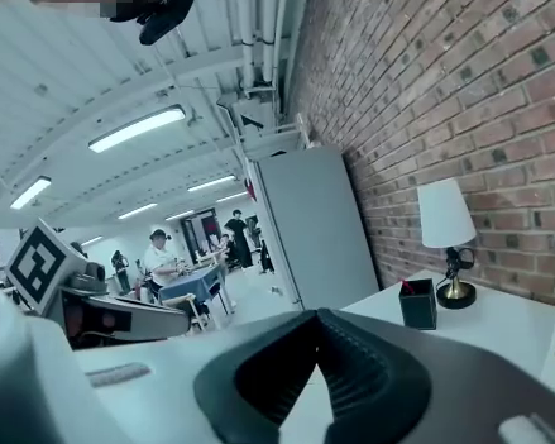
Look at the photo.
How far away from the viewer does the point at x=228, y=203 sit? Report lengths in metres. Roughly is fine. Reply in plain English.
The depth is 3.8m.
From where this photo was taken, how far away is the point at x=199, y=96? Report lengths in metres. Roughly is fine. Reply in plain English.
Roughly 2.2m from the viewpoint.
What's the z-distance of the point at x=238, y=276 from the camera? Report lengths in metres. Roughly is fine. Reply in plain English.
It's about 4.5m away.
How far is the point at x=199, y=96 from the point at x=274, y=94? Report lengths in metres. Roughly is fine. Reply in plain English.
roughly 1.0m
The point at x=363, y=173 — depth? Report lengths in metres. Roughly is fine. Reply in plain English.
Approximately 1.0m.
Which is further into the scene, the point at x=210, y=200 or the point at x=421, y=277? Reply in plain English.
The point at x=210, y=200 is the more distant one.
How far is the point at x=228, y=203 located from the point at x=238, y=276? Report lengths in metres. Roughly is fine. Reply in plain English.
roughly 1.8m
